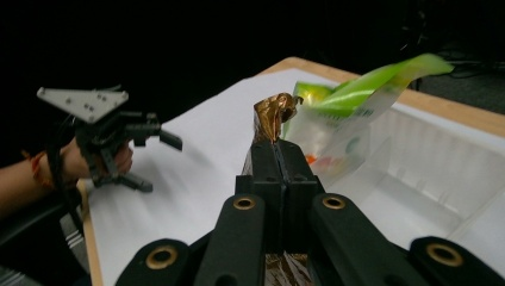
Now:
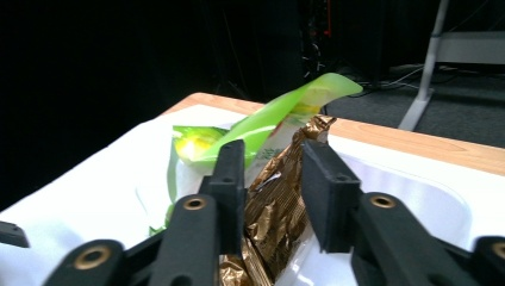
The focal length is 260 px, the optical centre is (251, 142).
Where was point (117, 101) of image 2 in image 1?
[214, 58]
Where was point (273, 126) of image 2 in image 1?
[371, 92]
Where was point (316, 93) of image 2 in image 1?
[410, 68]
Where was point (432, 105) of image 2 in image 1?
out of view
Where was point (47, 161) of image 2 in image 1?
[158, 103]
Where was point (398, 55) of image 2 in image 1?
out of view
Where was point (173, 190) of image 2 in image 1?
[286, 126]
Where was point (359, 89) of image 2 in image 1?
[450, 69]
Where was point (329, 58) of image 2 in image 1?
[435, 30]
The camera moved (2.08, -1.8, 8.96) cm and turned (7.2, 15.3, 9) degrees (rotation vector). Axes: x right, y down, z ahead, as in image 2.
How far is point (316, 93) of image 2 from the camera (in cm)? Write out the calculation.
In image 1: (410, 68)
Lens distortion: small
With the camera's turn undone = (410, 68) rotated by (-7.2, -15.3, -9) degrees = (315, 93)
Shift in x = 315 - 316 = -1 px, too small to triangulate
Depth ~ 19.0 cm
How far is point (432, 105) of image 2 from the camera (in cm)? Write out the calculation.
In image 1: out of view, so can't triangulate
Depth ~ 147.5 cm
